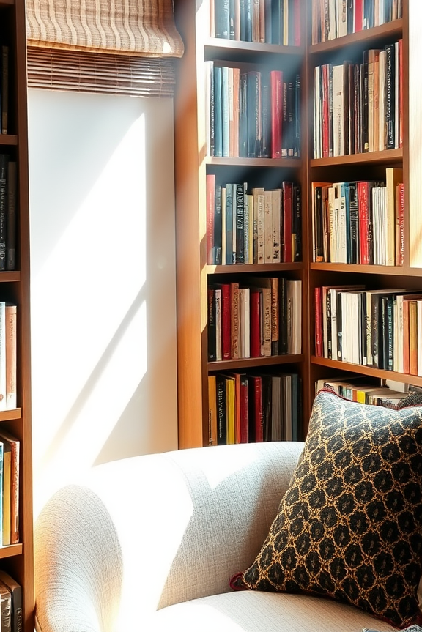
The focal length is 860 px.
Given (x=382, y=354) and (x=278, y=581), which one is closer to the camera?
(x=278, y=581)

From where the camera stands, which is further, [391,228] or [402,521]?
[391,228]

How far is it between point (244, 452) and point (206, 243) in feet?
2.02

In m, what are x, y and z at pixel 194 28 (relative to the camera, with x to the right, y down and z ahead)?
(-0.05, -0.82, 2.42)

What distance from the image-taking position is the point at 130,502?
2.07 meters

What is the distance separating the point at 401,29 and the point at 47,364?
52.2 inches

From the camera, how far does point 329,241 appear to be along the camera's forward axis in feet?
8.45

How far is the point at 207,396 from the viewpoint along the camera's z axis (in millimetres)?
2517

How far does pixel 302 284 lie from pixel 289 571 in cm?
98

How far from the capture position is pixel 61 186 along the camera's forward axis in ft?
7.95

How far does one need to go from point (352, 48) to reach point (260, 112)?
1.09 ft

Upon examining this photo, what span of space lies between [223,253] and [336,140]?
473mm

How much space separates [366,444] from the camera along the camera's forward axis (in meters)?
1.92

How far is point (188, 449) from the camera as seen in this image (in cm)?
237

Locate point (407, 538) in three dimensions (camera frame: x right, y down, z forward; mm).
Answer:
(421, 475, 1842)

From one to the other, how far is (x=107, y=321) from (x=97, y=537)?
732 millimetres

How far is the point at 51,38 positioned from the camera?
7.44 feet

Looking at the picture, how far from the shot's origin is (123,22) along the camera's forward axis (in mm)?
2424

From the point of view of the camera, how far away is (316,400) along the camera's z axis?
7.22 feet

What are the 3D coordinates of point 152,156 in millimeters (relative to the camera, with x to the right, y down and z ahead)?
(-177, -480, 2570)

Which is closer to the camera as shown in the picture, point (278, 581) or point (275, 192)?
point (278, 581)
